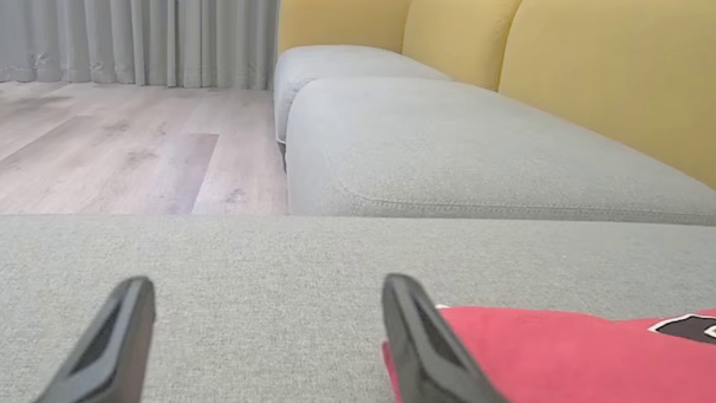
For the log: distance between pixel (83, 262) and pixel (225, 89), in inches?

Around 133.5 in

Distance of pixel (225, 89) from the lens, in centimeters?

Around 362.0 cm

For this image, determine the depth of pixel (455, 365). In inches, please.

Around 3.4 in

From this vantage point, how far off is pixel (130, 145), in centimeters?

Around 213.9 cm

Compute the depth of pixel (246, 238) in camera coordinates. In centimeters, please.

Around 44.4 cm

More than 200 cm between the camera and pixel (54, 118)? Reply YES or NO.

YES

